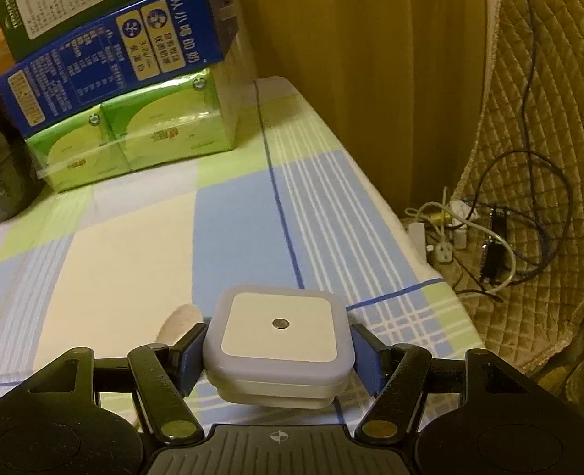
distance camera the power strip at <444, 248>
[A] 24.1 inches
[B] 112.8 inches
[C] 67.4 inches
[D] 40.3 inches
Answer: [A]
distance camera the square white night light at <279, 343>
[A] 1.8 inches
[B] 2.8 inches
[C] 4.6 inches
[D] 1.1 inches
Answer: [C]
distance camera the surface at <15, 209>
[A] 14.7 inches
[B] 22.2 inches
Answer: [A]
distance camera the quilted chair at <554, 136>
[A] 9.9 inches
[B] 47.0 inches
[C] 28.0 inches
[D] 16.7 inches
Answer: [D]
